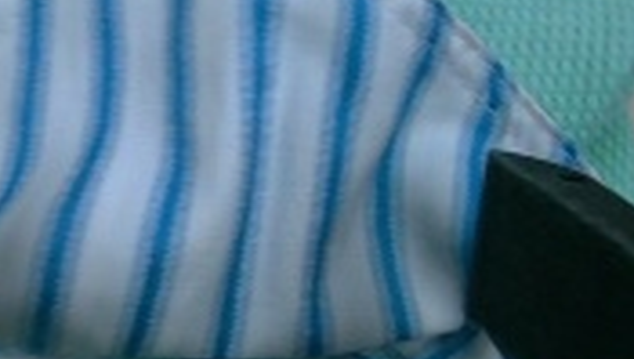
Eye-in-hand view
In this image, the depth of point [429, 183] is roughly 0.10 meters.
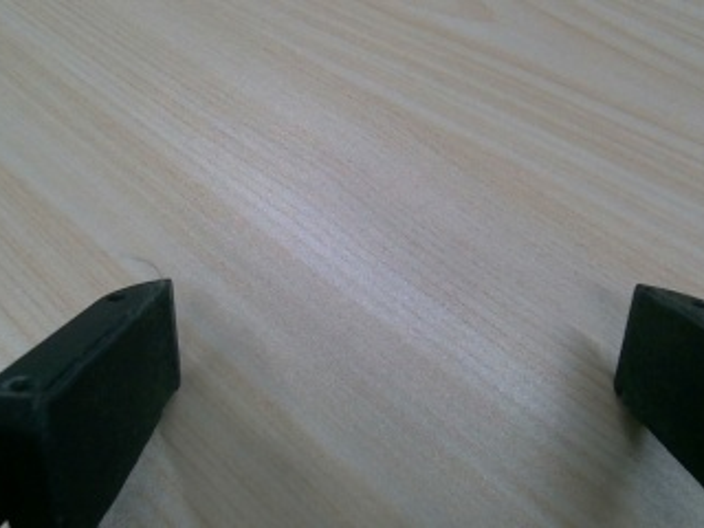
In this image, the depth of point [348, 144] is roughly 0.13 meters.
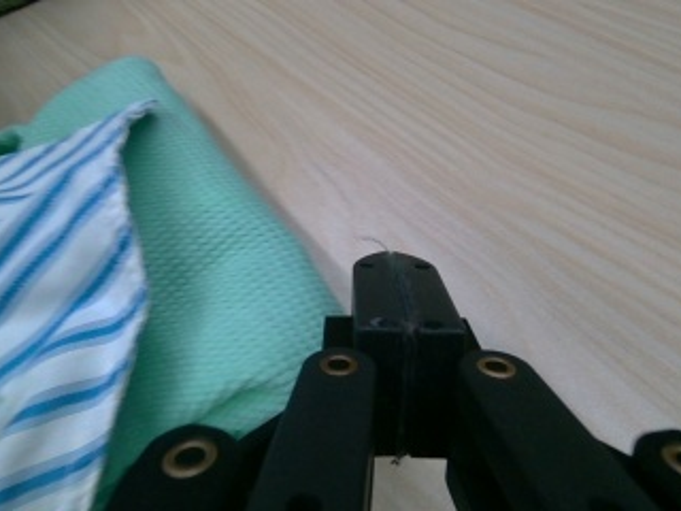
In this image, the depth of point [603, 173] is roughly 0.17 meters.
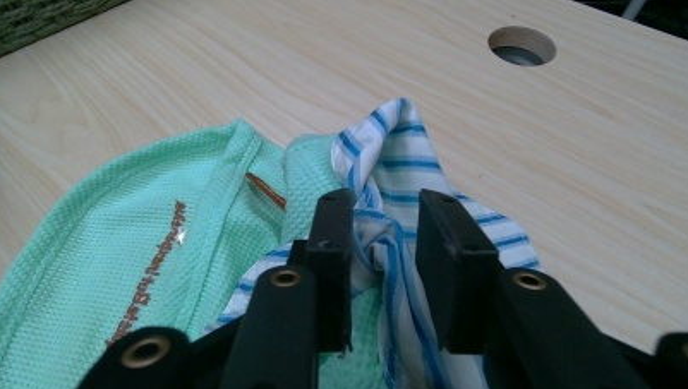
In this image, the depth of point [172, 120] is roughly 0.24 meters.
